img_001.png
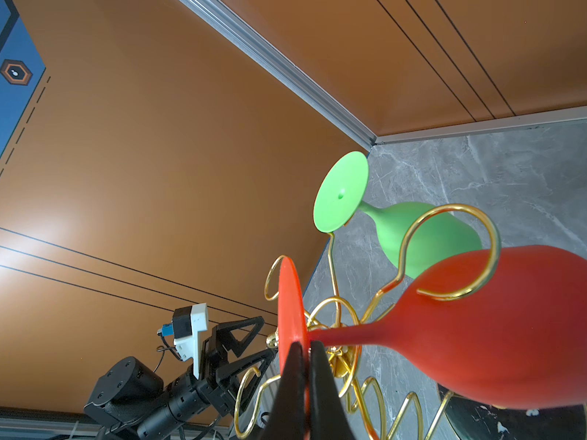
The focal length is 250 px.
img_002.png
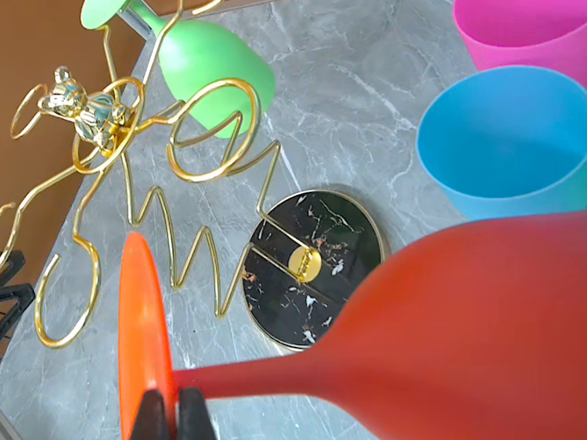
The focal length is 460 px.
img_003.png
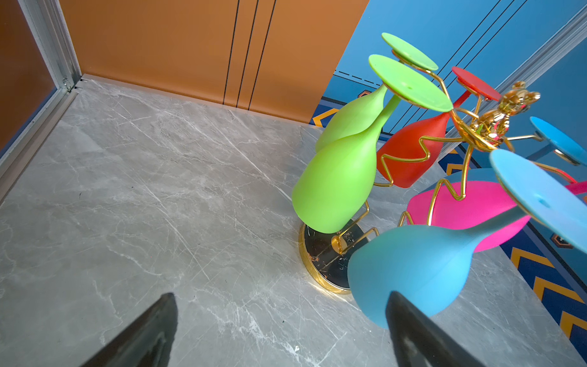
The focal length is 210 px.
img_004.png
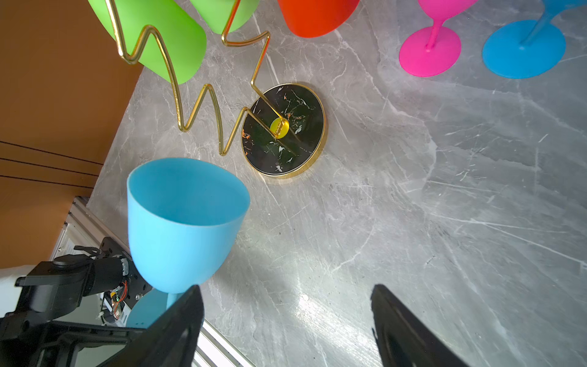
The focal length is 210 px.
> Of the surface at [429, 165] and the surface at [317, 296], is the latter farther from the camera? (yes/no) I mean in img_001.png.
Yes.
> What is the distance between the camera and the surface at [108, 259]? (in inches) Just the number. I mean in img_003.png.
11.1
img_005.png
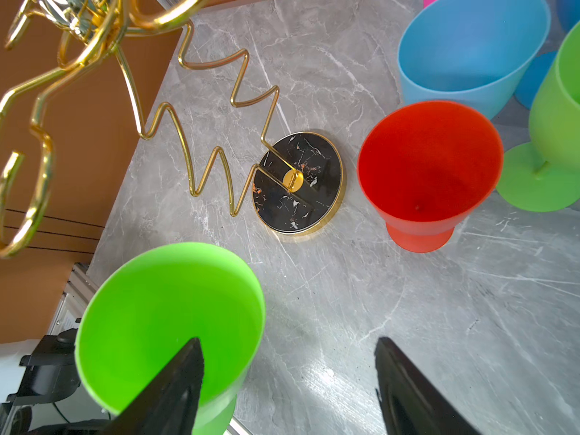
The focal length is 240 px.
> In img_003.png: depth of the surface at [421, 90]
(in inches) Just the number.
6.9
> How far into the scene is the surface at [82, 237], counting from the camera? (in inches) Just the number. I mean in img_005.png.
25.6
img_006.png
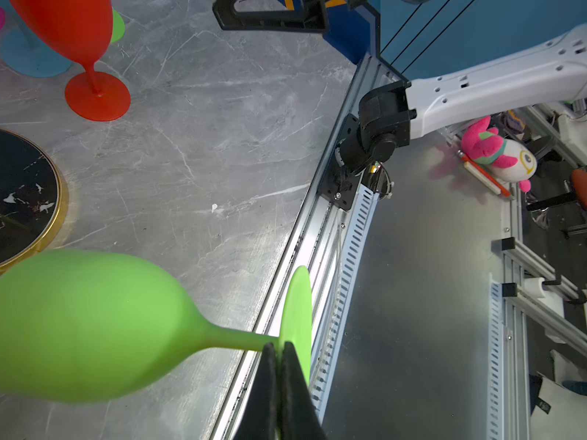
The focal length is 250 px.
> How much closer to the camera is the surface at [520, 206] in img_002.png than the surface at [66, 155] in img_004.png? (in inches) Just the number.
10.6
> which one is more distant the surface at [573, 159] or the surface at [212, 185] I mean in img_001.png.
surface at [212, 185]
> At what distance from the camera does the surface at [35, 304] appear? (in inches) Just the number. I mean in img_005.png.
24.0
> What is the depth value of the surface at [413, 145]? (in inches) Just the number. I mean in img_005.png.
8.0
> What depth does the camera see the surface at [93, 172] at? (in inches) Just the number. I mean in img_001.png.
23.3
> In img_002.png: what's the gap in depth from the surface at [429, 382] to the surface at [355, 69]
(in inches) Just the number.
17.3
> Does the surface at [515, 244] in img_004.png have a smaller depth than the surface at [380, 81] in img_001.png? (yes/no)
Yes.
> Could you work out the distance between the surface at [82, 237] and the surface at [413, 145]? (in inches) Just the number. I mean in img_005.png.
31.5
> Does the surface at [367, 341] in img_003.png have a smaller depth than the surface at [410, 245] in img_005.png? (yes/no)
No.
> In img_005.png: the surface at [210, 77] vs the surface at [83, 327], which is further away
surface at [210, 77]
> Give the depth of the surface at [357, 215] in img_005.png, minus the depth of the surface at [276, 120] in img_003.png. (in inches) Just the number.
-11.1
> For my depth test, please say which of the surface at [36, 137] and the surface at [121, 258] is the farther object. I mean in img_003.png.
surface at [36, 137]
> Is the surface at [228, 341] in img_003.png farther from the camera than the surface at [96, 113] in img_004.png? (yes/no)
No.
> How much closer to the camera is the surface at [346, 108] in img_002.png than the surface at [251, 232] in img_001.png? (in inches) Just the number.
7.2
